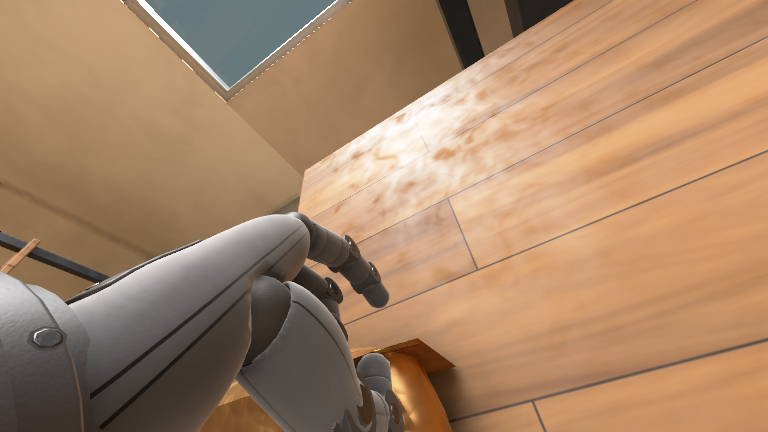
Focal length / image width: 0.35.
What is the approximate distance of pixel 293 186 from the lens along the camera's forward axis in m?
2.227

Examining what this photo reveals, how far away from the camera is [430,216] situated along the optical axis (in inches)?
11.44

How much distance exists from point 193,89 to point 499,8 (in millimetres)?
1793

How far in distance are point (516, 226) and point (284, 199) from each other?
2.262 metres

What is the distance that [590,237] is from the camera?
0.649 feet

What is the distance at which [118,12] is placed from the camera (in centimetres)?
142.1

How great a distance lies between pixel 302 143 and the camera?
1.993m

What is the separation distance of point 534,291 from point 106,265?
3091 millimetres

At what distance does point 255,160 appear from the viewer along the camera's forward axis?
6.705 feet

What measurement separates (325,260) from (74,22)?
2.201m

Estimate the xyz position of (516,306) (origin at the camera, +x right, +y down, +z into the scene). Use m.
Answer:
(0.090, 0.062, 0.196)

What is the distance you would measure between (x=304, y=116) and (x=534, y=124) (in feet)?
5.898

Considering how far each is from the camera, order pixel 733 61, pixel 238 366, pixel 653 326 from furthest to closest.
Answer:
1. pixel 733 61
2. pixel 653 326
3. pixel 238 366

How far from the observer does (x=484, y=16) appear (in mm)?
1594

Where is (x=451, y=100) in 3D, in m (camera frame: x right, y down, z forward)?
(0.095, -0.162, 0.405)

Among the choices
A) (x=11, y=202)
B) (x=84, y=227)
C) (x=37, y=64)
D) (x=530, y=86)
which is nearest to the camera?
(x=530, y=86)

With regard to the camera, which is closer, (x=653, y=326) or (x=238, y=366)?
(x=238, y=366)

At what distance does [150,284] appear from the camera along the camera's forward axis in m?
0.061

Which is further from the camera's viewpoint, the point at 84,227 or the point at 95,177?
the point at 84,227

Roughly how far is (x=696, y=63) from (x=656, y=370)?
0.251m

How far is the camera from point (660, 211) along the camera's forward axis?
0.607 feet

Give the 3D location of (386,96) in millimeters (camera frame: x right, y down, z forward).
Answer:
(16, -759, 1835)

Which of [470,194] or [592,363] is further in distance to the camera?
[470,194]
